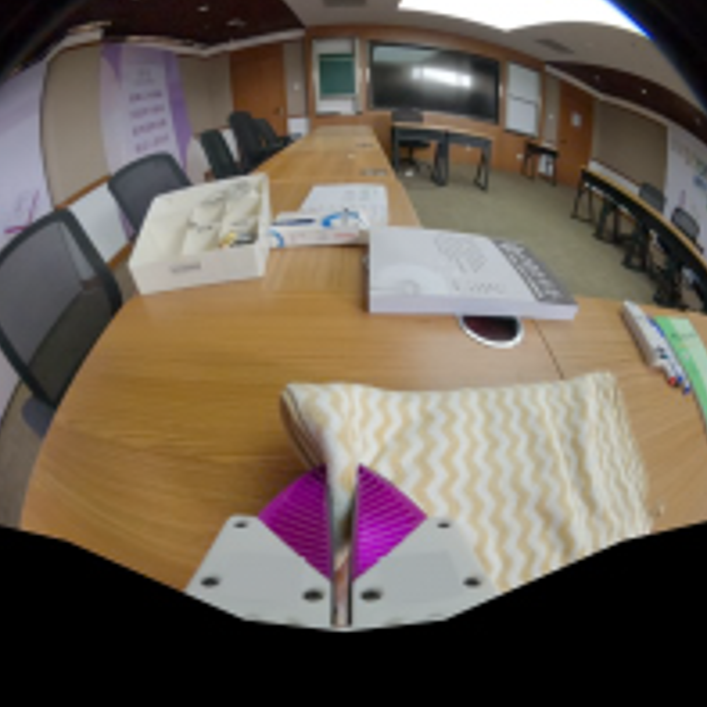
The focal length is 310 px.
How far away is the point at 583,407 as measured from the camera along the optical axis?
0.279 meters

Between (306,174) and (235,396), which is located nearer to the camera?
(235,396)

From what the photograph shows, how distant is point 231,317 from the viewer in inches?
14.35

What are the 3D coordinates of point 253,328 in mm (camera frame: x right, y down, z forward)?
(-116, -29, 350)

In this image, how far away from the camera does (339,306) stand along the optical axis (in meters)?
0.376

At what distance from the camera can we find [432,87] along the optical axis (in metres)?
3.560

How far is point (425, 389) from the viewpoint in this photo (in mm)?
285

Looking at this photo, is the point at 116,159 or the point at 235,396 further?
the point at 116,159

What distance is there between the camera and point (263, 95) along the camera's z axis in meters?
3.625

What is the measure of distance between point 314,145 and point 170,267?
141.3 cm

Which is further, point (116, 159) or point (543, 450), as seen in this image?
point (116, 159)

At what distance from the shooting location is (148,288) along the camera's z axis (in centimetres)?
41.1

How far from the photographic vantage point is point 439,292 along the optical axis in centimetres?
35.1

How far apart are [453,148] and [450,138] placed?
5.775 ft

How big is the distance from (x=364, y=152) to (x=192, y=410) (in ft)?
4.350

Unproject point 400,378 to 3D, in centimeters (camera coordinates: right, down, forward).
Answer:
(4.4, 2.4, 29.6)

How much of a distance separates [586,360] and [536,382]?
0.321 feet

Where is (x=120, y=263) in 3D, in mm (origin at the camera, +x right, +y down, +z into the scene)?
(-2209, -842, 2271)

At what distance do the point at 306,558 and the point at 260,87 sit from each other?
226.88 inches

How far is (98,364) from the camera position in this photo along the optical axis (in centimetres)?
30.7

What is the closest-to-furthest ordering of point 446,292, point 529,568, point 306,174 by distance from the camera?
point 529,568 < point 446,292 < point 306,174

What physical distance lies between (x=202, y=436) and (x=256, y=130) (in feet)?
8.583

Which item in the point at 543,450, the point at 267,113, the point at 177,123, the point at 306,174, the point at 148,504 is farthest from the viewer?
the point at 267,113
